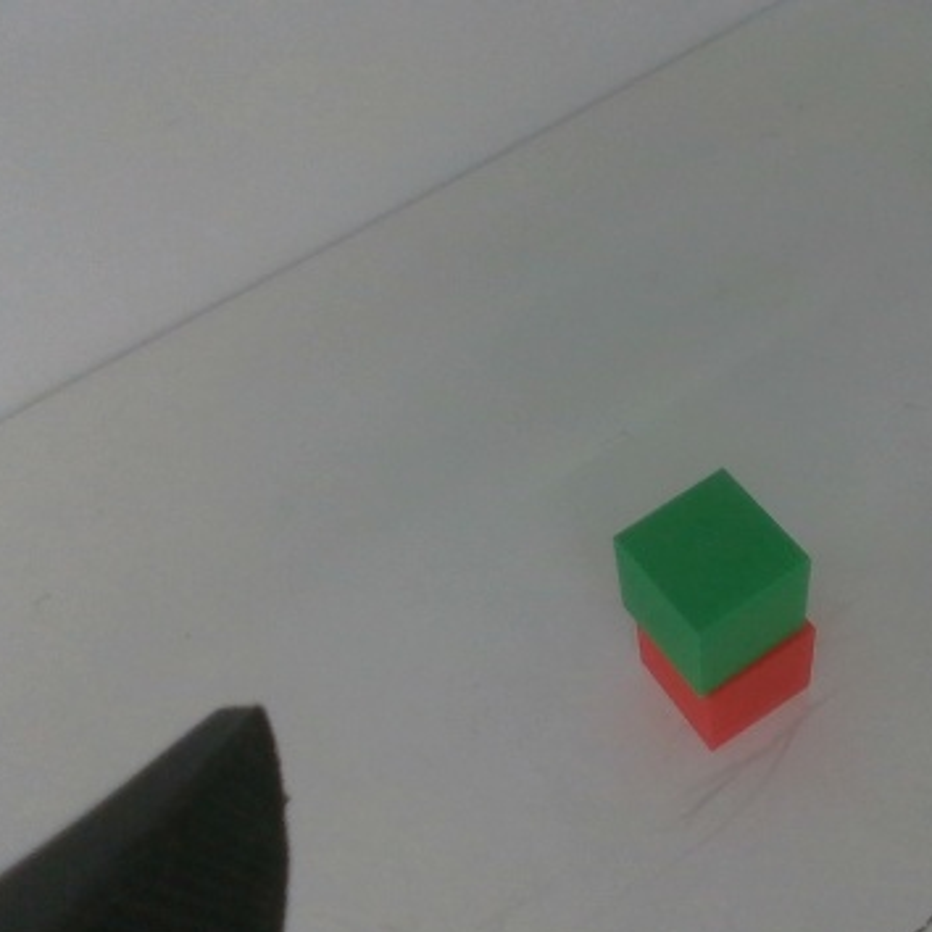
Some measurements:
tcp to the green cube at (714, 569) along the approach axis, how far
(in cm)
approximately 26.6 cm
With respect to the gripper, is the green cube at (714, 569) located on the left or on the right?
right
